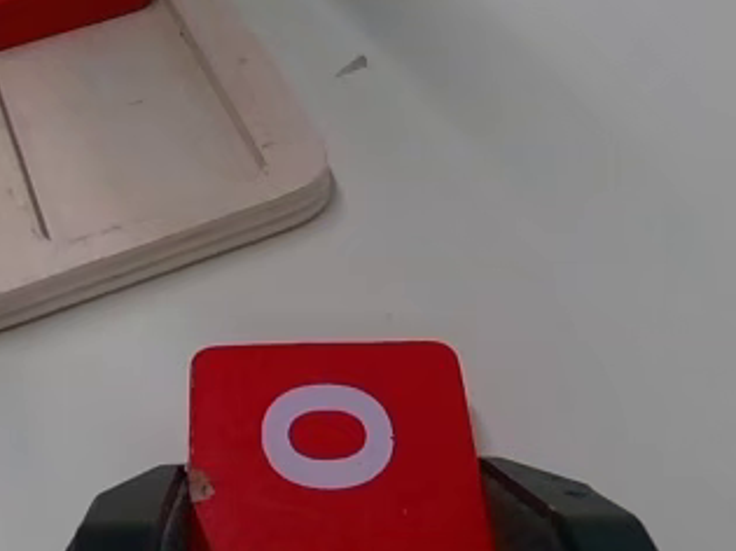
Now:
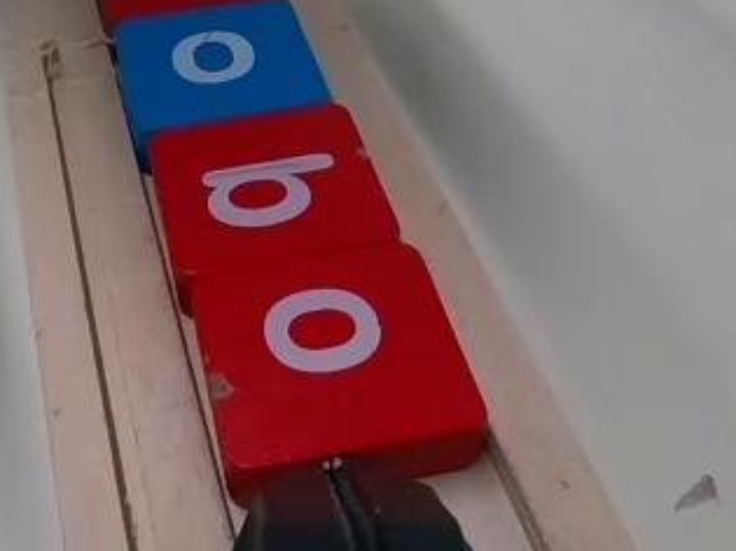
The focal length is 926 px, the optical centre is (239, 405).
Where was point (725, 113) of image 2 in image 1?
out of view
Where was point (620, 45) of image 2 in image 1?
out of view
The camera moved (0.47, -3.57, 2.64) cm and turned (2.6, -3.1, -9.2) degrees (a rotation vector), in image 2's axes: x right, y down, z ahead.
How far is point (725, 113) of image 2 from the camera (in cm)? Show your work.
Match in image 1: out of view, so can't triangulate
Depth by eye ≈ 16.9 cm
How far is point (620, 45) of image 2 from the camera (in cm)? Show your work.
Match in image 1: out of view, so can't triangulate
Depth by eye ≈ 18.2 cm
